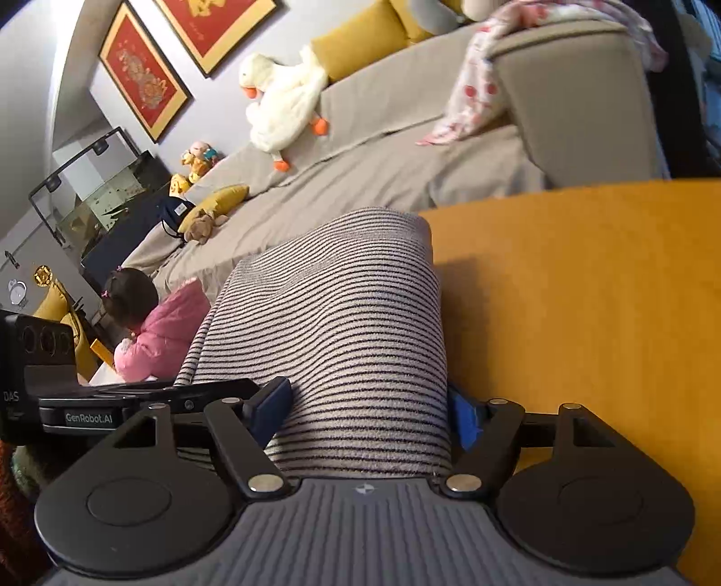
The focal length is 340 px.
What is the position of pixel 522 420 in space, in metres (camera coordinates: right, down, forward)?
(0.044, 0.032, 0.082)

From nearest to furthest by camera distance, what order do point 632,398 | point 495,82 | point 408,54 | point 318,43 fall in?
point 632,398
point 495,82
point 408,54
point 318,43

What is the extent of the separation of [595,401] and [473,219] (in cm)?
20.3

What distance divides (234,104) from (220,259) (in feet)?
3.67

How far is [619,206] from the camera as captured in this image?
0.646 ft

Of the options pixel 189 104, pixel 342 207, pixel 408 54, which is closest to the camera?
pixel 342 207

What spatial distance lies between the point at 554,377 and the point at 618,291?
6.9 cm

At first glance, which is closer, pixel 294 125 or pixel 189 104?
pixel 294 125

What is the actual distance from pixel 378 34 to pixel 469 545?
142.0 centimetres

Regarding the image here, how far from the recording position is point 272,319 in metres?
0.18

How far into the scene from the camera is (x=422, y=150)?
0.74 m

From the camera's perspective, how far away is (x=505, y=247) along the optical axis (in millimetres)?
235

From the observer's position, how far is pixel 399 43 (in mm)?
968

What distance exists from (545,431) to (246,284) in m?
0.19

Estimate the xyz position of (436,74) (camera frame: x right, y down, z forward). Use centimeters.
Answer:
(23.7, -77.2, 90.6)

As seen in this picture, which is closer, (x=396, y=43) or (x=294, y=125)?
(x=396, y=43)

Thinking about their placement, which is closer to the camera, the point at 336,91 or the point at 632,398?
the point at 632,398

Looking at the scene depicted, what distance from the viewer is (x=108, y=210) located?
197.7 cm

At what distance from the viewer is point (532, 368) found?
0.15m

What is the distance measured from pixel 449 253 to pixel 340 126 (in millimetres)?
1155

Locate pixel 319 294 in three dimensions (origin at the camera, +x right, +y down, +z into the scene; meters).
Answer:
(-0.023, -0.005, 0.165)

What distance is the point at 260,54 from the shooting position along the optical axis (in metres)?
1.25

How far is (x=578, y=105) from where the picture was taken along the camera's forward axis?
0.36 meters
